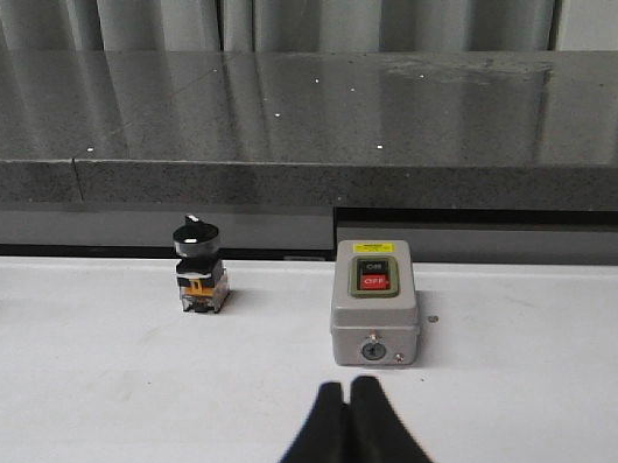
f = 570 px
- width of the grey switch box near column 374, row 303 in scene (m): 0.057
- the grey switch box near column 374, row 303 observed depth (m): 0.375
